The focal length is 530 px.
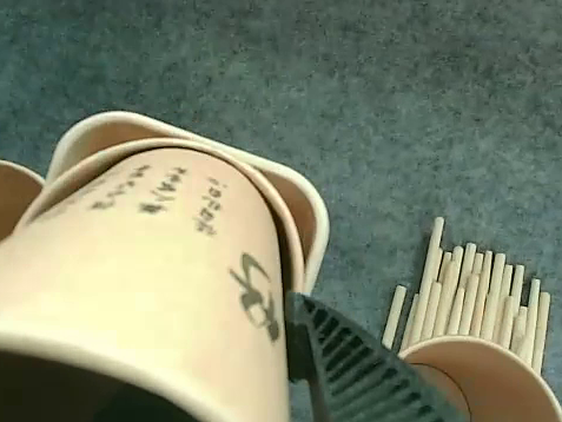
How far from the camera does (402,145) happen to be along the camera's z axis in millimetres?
310

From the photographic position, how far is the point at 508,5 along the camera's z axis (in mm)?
332

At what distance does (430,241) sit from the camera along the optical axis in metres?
0.295

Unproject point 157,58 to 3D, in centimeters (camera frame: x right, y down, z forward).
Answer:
(-7.4, -9.2, 32.5)

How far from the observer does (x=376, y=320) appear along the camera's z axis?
0.938 ft

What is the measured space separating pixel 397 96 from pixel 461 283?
117 millimetres

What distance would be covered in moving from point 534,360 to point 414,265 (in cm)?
8.0

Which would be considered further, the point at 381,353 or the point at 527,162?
the point at 527,162

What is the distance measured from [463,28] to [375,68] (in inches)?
2.54

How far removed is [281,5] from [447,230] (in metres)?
0.173

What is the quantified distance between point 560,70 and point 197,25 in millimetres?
228

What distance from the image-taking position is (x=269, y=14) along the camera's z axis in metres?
0.332

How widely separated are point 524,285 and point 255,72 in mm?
200

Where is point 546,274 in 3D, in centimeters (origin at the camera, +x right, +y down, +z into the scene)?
(14.9, 3.5, 29.1)

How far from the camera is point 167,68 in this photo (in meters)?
0.324

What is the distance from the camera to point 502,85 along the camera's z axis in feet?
1.046

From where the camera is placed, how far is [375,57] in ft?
1.064

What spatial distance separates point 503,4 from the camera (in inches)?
13.09

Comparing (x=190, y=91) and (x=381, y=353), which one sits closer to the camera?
(x=381, y=353)

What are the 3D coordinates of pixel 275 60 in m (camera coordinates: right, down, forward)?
(-0.004, -0.092, 0.325)
